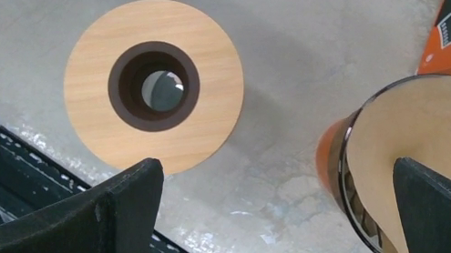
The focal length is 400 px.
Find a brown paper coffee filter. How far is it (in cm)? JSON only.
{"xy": [449, 122], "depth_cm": 22.6}
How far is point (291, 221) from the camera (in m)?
0.404
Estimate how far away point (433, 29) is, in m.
0.416
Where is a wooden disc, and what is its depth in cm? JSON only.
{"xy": [154, 35], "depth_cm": 26.6}
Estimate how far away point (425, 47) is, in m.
0.416
